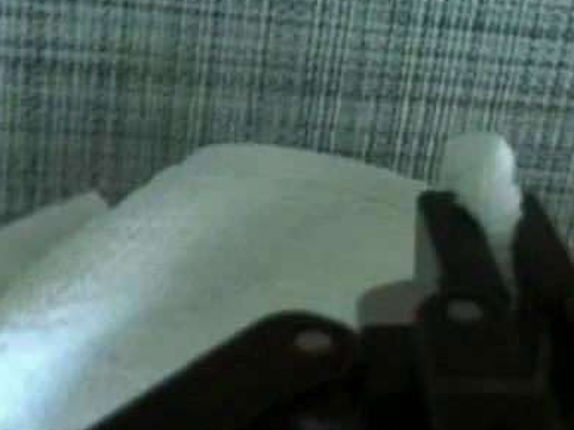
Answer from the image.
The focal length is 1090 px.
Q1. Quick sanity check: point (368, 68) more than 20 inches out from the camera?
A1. No.

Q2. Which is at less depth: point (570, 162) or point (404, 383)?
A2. Point (404, 383) is closer to the camera.

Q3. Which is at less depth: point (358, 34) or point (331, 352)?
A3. Point (331, 352), it seems.

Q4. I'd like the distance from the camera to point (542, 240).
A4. About 5.8 inches.

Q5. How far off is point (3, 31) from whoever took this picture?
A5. I'd say 9.9 inches.

